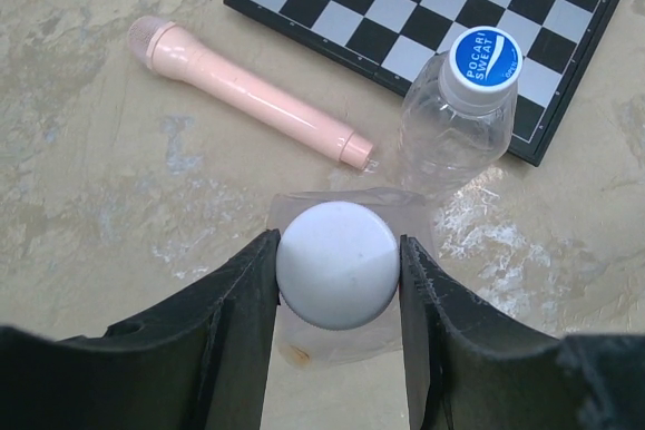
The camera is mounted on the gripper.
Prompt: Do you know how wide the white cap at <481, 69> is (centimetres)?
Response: 2.9 cm wide.

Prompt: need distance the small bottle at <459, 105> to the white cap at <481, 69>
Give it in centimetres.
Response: Estimated: 2.0 cm.

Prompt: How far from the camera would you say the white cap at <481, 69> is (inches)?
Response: Estimated at 6.7 in.

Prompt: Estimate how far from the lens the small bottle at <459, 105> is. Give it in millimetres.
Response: About 186 mm from the camera.

